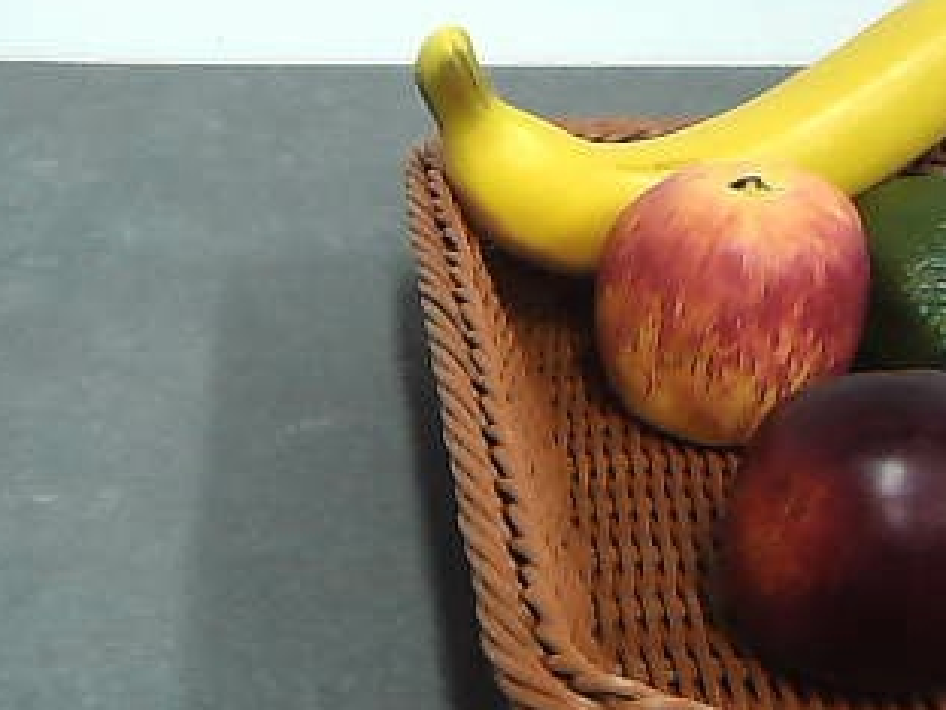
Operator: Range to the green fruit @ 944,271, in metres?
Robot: 0.365
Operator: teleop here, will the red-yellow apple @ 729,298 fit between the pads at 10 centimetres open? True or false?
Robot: true
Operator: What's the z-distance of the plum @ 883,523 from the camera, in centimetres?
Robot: 26.4
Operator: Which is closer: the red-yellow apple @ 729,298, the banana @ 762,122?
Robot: red-yellow apple
